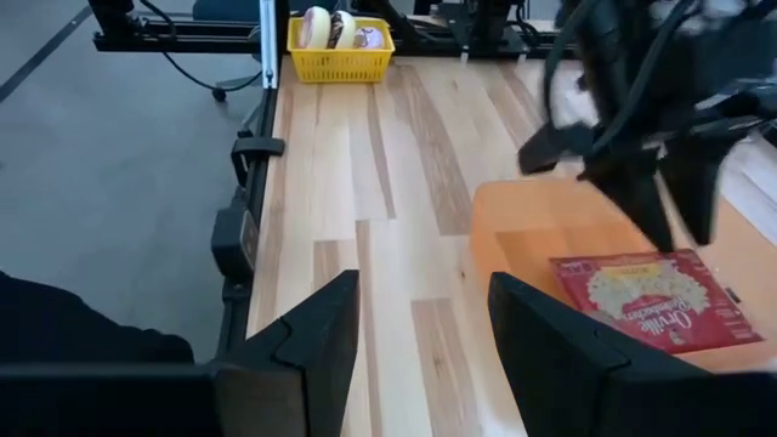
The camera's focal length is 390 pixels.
Input: How far forward until the jaws are level with the red popcorn packet? I need it in inches. Just the number.
Output: 8.9
Input: vertical offset of the red popcorn packet from the tool axis in the tool frame? I need it in inches. Just the number. Positive means down.
Output: 5.4
Input: Measure the sideways offset of the red popcorn packet from the jaws. I need it in inches. Just the number. Use signs: + is right.
Output: 9.3
